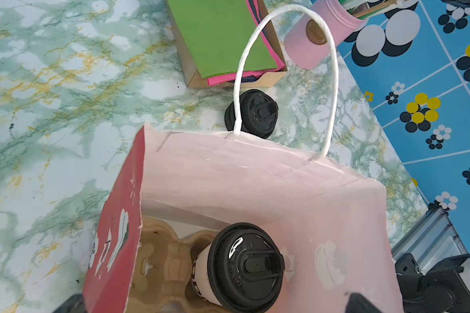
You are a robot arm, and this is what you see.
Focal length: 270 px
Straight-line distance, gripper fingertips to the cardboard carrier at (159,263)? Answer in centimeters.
Estimated at 27 cm.
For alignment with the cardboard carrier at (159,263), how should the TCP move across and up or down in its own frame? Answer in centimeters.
Move the gripper 7 cm to the left and 19 cm down.
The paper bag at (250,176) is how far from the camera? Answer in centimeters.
About 25 cm.
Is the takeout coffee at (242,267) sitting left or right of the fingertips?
Right for the takeout coffee at (242,267).
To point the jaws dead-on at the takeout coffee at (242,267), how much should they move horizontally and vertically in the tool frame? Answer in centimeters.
The alignment correction needed for the takeout coffee at (242,267) in the gripper's own frame is 3 cm to the right and 13 cm down.
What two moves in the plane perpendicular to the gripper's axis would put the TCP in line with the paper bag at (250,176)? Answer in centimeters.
Aligning the claw with the paper bag at (250,176) in the gripper frame takes 4 cm to the right and 4 cm down.
